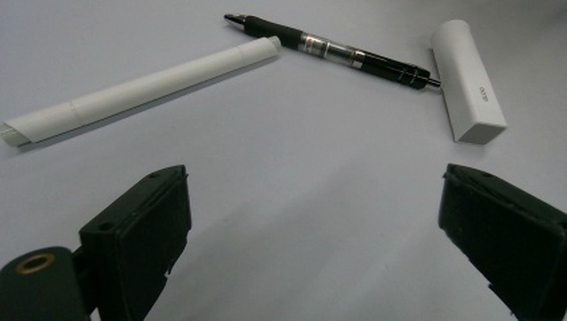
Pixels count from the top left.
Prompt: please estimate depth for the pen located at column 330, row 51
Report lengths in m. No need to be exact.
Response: 0.19

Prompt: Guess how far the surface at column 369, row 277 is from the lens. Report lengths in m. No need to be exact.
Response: 0.12

